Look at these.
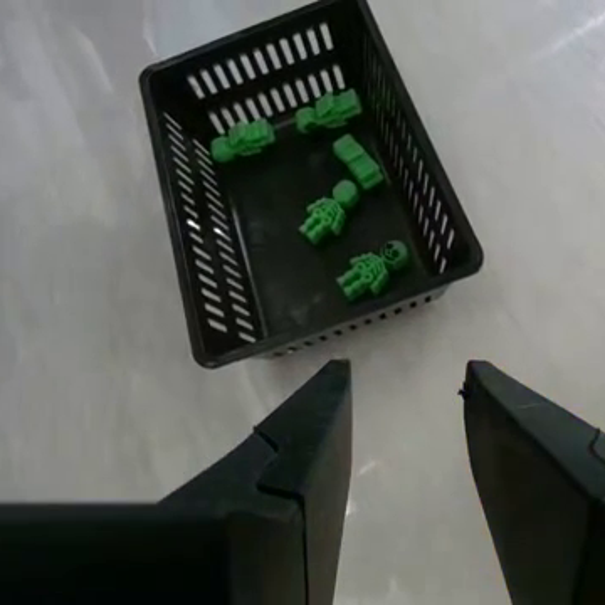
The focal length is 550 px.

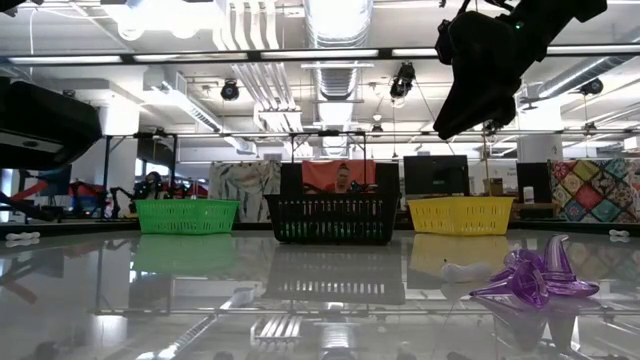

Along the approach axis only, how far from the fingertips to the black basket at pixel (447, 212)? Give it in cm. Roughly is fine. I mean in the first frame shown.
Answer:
approx. 11 cm
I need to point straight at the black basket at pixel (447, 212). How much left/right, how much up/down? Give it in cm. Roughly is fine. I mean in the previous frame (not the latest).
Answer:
2 cm to the right / 1 cm up
